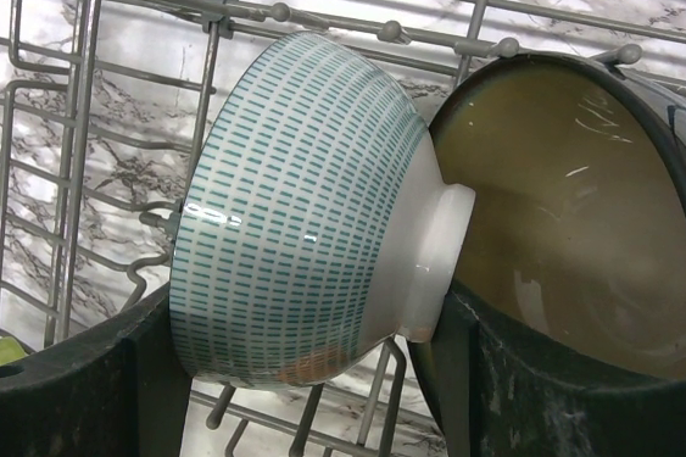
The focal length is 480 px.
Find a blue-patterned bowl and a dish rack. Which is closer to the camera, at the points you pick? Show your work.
Blue-patterned bowl: pixel (324, 224), depth ≈ 11.3 cm
Dish rack: pixel (59, 72), depth ≈ 25.8 cm
Comparison: 11.3 < 25.8
Closer to the camera: blue-patterned bowl
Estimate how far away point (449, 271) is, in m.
0.125
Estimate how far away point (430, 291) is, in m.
0.126
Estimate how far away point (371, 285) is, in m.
0.119
